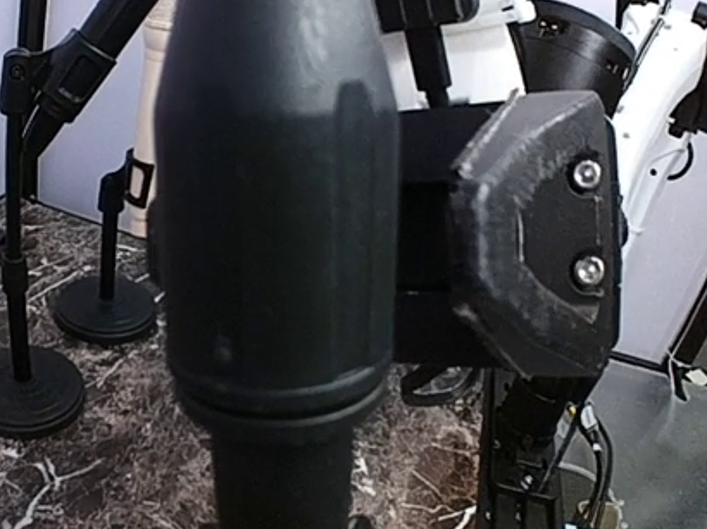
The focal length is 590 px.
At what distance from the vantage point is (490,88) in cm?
16.6

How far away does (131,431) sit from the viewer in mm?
472

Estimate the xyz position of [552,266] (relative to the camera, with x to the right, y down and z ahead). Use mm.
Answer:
(44, 1, 125)

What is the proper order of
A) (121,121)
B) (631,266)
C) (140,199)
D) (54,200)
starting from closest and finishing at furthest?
(140,199), (631,266), (121,121), (54,200)

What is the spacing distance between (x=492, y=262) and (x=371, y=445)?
1.582ft

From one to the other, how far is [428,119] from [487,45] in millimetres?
34

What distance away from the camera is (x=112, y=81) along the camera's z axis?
0.753 meters

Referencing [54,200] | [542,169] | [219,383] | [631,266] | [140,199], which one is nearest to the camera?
[219,383]

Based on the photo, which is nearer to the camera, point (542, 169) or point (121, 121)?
point (542, 169)

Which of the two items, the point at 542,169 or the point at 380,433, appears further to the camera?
the point at 380,433

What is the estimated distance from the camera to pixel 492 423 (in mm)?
589

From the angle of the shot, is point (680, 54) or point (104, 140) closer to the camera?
point (680, 54)

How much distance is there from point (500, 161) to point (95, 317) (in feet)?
1.848

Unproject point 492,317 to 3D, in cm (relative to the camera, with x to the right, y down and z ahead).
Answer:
(2.1, 0.8, 8.6)

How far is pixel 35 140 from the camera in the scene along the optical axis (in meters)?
0.352

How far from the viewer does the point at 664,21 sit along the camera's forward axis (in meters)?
0.327

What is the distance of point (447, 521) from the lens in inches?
18.52

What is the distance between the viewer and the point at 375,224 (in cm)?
5.4

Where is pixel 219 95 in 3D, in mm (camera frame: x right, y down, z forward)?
(-11, -14, 46)

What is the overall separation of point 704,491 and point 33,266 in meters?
0.822

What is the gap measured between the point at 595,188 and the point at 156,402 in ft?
1.544

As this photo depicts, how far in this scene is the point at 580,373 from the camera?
12.6 cm

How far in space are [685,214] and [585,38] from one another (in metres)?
0.576
